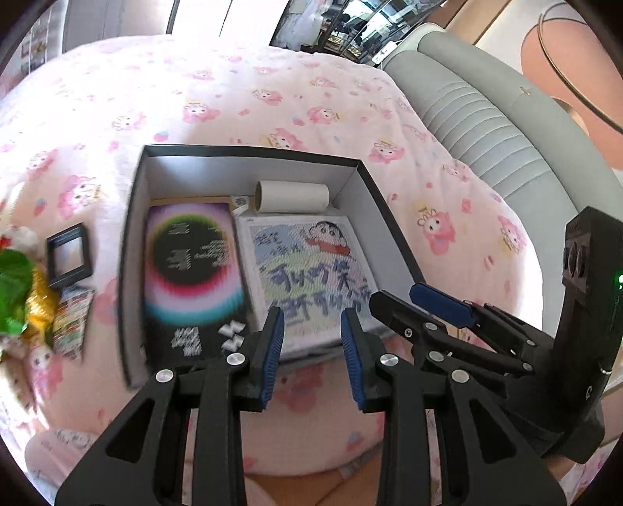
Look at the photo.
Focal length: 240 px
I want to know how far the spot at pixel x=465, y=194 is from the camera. 0.375 m
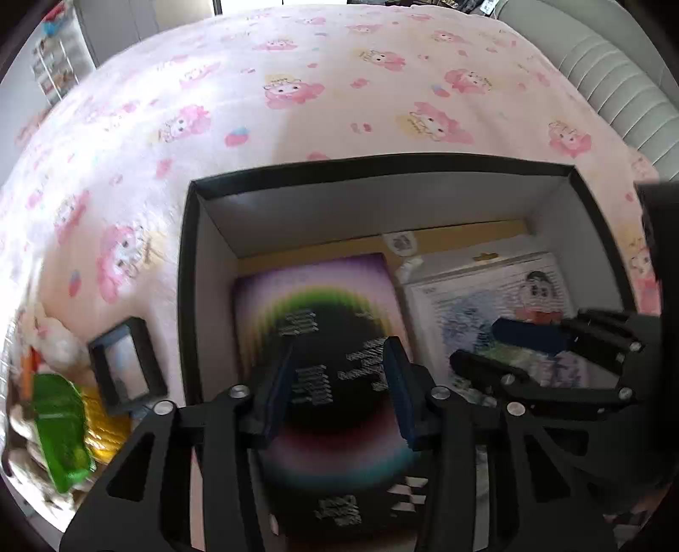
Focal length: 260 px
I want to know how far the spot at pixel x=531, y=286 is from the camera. 0.171 m
